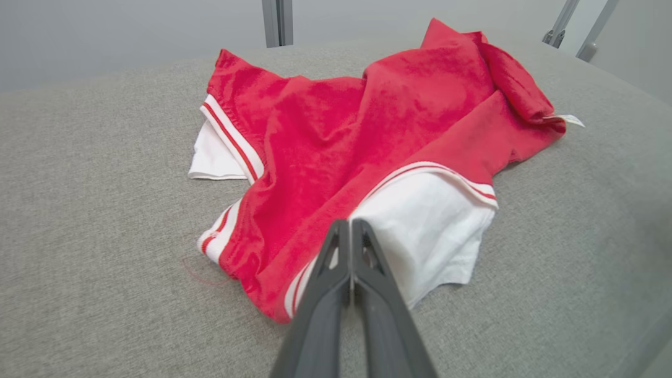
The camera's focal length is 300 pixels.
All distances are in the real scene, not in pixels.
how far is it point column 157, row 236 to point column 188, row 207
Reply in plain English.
The distance is about 2.5 centimetres.
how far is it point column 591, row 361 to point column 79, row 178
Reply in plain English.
The distance is about 34.9 centimetres.
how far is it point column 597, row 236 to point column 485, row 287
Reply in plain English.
The distance is about 11.8 centimetres.
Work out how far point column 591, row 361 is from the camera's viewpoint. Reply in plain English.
15.7 centimetres, roughly.
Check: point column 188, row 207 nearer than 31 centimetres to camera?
yes
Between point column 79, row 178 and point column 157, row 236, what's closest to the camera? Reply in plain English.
Point column 157, row 236 is in front.
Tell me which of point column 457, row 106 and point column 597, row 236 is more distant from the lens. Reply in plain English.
Looks like point column 457, row 106.
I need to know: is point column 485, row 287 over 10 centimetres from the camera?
yes
